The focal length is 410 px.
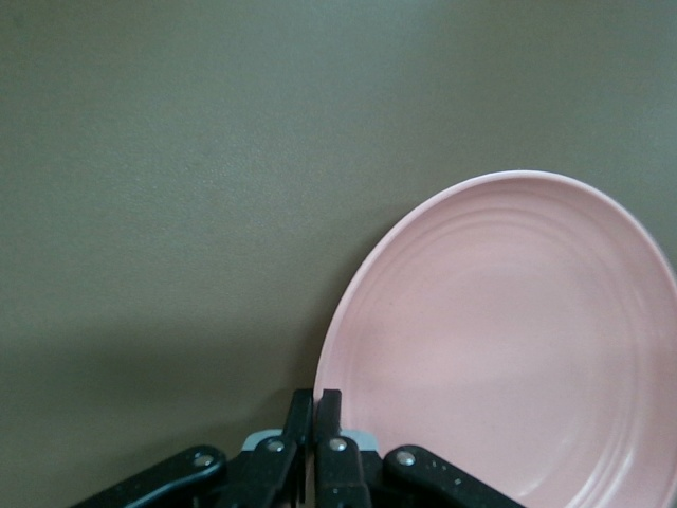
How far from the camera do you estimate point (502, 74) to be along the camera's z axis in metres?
0.208

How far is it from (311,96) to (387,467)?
0.146 meters

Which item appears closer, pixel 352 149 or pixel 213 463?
pixel 213 463

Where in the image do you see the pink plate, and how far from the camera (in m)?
(508, 349), 0.192 m

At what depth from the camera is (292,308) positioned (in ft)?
0.566

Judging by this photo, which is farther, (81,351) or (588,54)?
(588,54)

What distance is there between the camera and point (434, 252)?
176mm

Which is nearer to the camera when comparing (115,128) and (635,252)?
(115,128)

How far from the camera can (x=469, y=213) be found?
175 mm

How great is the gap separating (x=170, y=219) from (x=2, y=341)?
71 mm

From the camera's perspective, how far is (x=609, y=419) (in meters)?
0.199

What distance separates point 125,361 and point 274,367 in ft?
0.186

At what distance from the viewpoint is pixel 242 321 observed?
16.7cm

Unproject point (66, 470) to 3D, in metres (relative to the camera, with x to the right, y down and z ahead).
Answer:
(-0.100, 0.077, 0.147)

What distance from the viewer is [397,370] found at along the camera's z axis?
17.5 centimetres

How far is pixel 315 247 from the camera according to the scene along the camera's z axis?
0.579ft

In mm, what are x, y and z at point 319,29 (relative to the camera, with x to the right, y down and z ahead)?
(-10, -102, 180)

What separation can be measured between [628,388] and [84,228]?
25.3 centimetres
